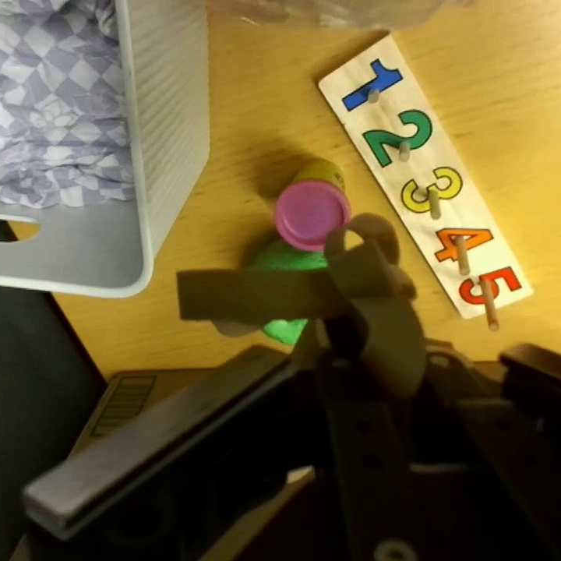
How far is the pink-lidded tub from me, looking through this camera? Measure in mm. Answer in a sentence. The camera is 382 mm from the pink-lidded tub.
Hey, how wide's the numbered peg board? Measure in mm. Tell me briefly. Best guess: 56 mm.
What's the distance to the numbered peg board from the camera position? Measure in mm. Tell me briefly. 400 mm.
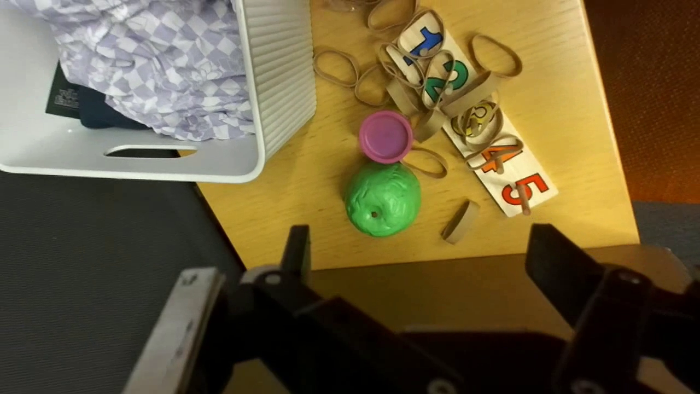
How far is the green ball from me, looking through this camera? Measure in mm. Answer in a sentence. The camera is 388 mm from the green ball.
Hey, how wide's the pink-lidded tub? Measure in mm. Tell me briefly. Best guess: 50 mm.
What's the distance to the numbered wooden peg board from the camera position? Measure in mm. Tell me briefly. 409 mm.
